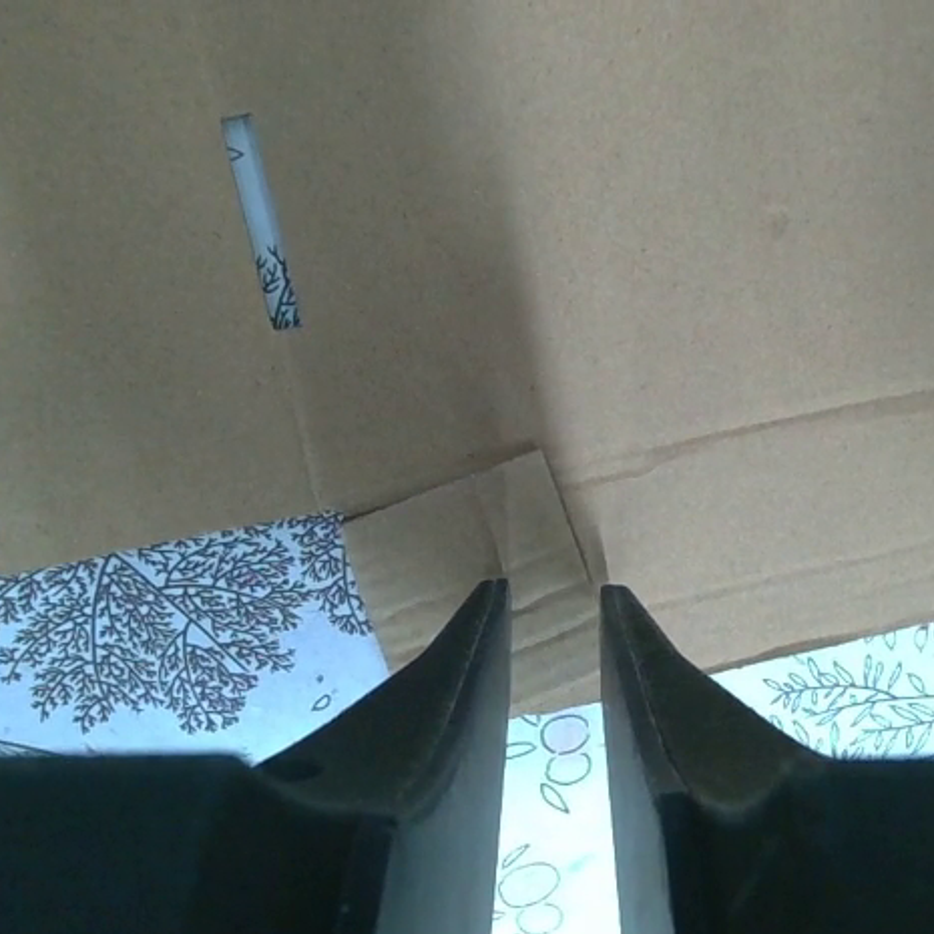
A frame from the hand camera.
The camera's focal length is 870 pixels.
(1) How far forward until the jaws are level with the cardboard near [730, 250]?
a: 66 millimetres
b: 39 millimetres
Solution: b
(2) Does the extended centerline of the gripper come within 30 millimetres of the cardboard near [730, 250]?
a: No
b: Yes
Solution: a
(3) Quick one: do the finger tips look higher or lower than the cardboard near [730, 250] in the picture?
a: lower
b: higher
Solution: a
